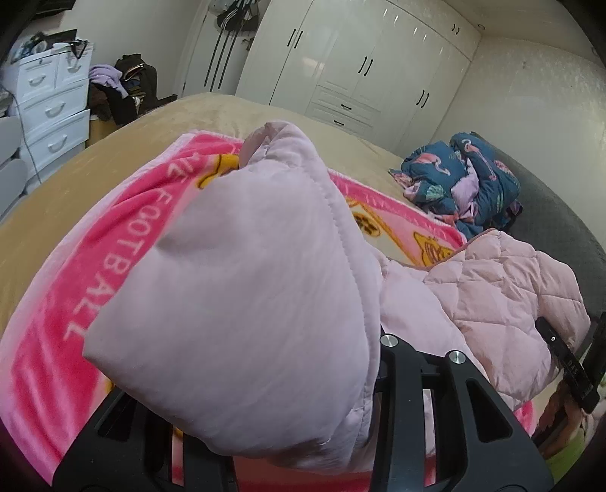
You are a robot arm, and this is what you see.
[INFO] lens-to-pixel <214, 87> distance: 2.45 metres
[INFO] farther from camera (pixel <475, 155> vs pixel <391, 121>): pixel <391, 121>
[INFO] pixel <167, 79> distance from viewpoint: 2.05 metres
[INFO] camera depth of pixel <377, 213>: 0.66 metres
[INFO] camera depth of pixel <388, 105>: 2.22 metres
[INFO] pixel <161, 214> camera range: 0.34 metres
[INFO] measured distance pixel <161, 214> to pixel <377, 213>: 0.56 metres
